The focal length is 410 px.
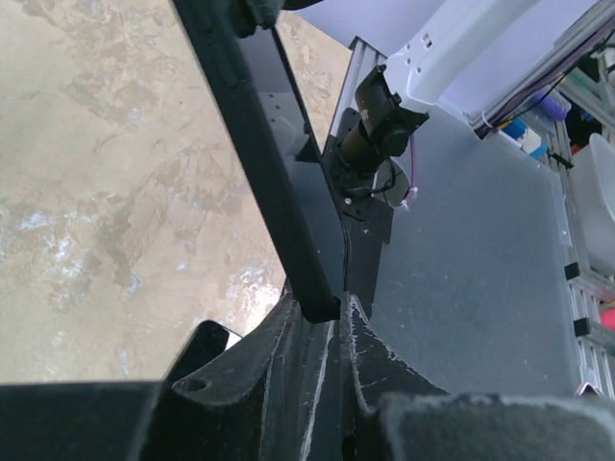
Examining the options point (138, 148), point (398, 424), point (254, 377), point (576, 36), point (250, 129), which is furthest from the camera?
point (576, 36)

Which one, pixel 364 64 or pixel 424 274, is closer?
pixel 424 274

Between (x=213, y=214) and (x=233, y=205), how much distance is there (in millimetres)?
27

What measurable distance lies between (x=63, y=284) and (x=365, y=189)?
0.358 meters

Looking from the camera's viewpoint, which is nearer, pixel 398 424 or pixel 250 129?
pixel 398 424

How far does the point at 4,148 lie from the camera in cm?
40.7

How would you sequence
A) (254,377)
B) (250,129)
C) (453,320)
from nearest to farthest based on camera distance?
(254,377) < (250,129) < (453,320)

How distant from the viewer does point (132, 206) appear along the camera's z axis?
435 mm

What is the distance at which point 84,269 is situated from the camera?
38.8 centimetres

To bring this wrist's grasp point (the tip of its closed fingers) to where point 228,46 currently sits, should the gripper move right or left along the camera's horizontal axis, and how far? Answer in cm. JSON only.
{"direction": "left", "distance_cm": 2.5}

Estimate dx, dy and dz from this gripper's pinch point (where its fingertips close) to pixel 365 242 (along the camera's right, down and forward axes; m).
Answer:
(0.073, -0.010, 0.392)

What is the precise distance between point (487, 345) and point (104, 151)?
53.3cm

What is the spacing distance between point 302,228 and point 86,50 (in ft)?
1.630

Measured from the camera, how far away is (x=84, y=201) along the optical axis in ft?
1.365

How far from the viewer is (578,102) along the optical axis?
118.6 cm

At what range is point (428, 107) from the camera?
470 millimetres

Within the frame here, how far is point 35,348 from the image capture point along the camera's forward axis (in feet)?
1.131

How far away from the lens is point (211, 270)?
17.32 inches

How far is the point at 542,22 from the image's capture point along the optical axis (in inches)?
25.64

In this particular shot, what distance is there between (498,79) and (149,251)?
0.675m

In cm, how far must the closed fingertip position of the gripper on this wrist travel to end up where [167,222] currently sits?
33.2

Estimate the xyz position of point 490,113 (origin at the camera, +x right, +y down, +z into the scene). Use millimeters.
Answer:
(358, -229, 779)

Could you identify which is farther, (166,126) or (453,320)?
(453,320)

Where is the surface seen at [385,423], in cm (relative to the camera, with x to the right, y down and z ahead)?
(0.6, 1.6, 3.3)

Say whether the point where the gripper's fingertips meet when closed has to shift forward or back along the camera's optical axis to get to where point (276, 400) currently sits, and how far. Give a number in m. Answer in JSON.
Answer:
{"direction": "back", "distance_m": 0.065}

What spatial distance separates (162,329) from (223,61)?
33.5 centimetres

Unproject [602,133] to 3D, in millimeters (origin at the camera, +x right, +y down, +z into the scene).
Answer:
(922, -305, 1205)
